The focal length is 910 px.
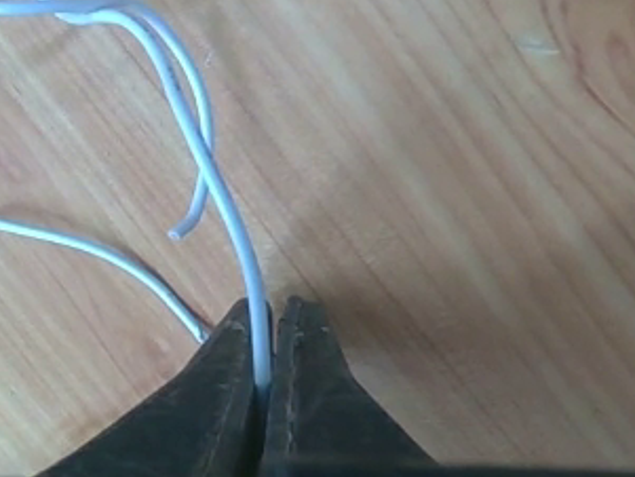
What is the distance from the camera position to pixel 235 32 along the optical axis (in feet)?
0.45

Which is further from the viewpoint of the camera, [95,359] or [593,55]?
[95,359]

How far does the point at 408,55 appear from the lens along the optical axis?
0.13 m

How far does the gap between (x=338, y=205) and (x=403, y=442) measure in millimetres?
60

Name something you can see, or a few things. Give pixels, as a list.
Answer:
- white cable (51,9)

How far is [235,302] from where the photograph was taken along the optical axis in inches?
5.59

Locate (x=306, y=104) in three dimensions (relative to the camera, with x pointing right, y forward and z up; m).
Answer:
(-0.002, 0.138, 0.021)

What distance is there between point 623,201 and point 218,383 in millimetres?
62

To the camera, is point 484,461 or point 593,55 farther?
point 484,461

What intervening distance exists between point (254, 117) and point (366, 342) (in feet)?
0.14

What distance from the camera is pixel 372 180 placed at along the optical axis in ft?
0.46

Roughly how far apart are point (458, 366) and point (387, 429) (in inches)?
2.25

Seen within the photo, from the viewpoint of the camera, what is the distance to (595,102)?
0.12 m

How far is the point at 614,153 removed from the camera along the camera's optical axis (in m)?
0.12

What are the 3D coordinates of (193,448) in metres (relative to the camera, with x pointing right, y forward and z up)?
(-0.012, 0.086, -0.020)

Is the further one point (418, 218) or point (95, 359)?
point (95, 359)

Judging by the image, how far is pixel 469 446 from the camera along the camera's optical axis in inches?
5.90

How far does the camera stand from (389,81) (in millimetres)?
132
